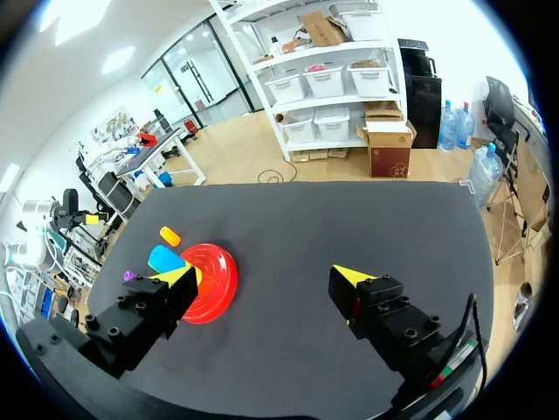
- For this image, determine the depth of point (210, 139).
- 325.5 cm.
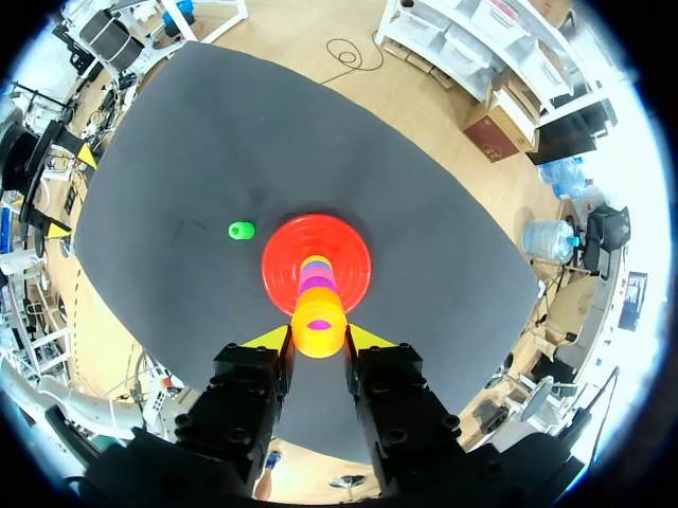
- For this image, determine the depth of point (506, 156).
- 98.0 cm.
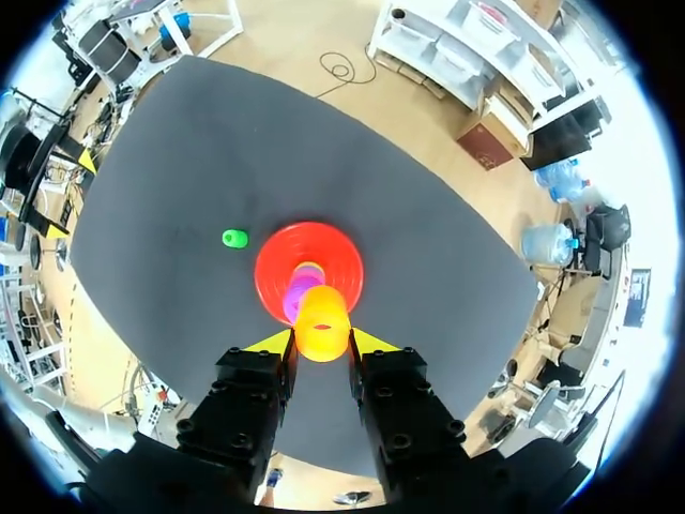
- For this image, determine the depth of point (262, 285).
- 34.4 cm.
